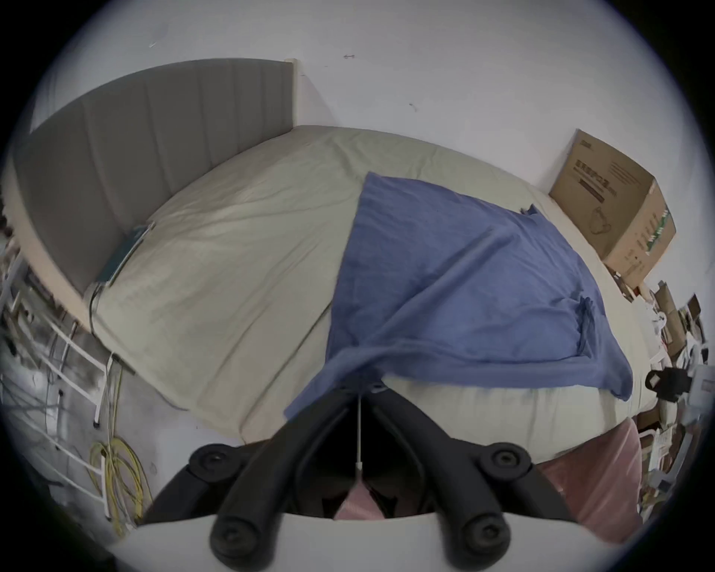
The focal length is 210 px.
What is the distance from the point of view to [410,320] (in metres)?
0.20

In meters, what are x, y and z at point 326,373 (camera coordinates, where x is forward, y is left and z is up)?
(0.163, 0.026, -0.071)

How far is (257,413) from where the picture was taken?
0.451 feet

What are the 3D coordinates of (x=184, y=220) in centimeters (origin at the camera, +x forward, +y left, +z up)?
(28.1, 30.6, 11.8)

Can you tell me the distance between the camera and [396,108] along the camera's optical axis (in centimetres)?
75.2

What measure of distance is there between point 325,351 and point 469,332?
0.489 feet

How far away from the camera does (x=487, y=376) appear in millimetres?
170

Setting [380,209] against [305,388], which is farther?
[380,209]

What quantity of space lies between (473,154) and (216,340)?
1225mm

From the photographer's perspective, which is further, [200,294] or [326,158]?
[326,158]

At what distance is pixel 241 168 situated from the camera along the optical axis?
426mm

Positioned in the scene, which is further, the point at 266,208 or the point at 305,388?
the point at 266,208

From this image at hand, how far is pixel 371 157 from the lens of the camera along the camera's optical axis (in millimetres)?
523

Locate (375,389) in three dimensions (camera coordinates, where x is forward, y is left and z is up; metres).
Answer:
(0.087, -0.008, -0.045)

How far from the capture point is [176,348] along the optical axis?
15.5 centimetres

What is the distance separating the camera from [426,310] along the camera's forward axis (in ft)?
0.69

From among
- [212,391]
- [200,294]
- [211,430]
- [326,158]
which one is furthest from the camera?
[326,158]

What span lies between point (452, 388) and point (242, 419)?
18.6cm

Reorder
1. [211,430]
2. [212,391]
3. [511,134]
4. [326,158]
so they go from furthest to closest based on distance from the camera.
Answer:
1. [511,134]
2. [326,158]
3. [212,391]
4. [211,430]

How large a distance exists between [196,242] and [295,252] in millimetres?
161

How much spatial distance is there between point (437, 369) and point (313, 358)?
0.361ft

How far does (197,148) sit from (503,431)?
0.78 m

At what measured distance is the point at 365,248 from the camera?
270 millimetres
